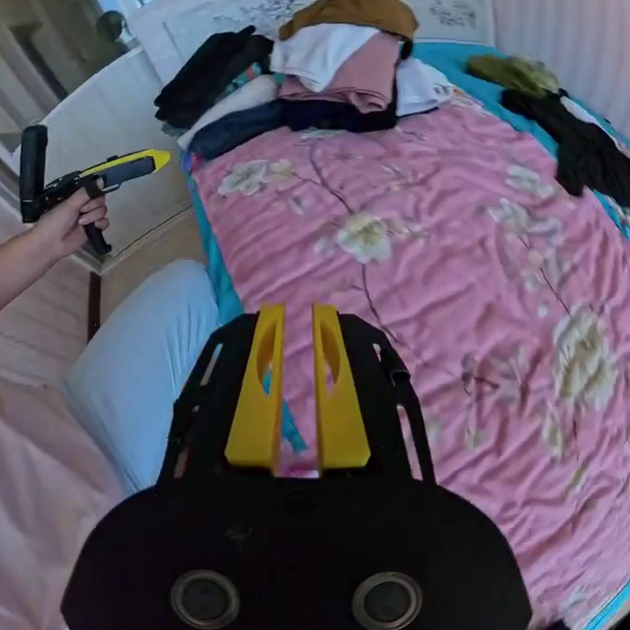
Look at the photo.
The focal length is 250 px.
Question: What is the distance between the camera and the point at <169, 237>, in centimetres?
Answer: I'd say 149.9cm.

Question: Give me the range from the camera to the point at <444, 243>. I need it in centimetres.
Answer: About 39.7cm from the camera.

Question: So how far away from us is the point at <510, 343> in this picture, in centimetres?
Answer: Depth: 32.5cm.

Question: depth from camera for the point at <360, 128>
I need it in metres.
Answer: Roughly 0.530m.

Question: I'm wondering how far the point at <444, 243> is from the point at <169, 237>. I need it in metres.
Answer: I get 1.686m.

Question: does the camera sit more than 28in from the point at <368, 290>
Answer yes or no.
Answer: no

